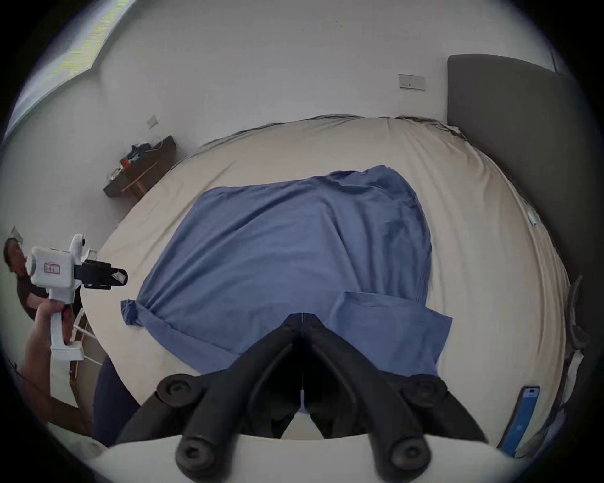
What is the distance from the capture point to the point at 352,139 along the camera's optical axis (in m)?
0.64

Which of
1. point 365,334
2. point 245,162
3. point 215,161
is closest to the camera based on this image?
point 365,334

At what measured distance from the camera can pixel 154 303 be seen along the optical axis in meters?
0.30

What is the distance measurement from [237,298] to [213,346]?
0.09m

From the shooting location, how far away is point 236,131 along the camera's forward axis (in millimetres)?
1171

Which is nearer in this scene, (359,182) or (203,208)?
(359,182)

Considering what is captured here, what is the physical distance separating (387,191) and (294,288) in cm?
29.2

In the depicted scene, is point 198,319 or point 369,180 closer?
point 198,319

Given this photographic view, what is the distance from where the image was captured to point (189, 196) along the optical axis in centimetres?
59.3

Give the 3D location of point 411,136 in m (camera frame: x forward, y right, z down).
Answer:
(0.607, 0.485, -0.467)

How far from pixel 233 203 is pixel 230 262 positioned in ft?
0.68

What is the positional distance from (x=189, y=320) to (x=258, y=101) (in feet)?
4.32

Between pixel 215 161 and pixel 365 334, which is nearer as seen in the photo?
pixel 365 334

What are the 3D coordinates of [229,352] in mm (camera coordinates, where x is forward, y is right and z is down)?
(221, -109, 166)

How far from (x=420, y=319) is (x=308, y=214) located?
28.8 cm

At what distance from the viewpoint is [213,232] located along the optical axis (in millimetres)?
409

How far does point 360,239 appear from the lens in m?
0.30

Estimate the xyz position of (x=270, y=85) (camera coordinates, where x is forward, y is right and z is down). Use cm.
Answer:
(86.5, -20.5, -102.2)

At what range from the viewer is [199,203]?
519 mm

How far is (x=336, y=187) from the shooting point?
408mm

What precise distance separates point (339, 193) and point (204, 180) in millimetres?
585

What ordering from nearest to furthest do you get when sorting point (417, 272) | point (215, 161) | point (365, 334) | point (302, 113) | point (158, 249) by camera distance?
point (365, 334)
point (417, 272)
point (158, 249)
point (215, 161)
point (302, 113)

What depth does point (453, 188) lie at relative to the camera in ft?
1.15
